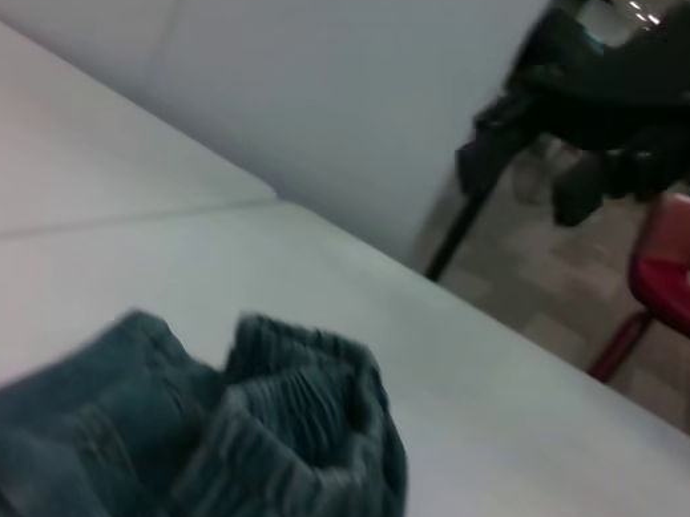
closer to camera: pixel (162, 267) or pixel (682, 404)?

Should be pixel (162, 267).

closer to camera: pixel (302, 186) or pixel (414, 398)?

Should be pixel (414, 398).

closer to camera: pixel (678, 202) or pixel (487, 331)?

Should be pixel (487, 331).

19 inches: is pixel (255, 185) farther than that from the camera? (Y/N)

Y

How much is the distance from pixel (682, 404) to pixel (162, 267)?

115.8 inches or so.

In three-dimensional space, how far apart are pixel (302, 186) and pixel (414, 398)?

approx 16.5 inches

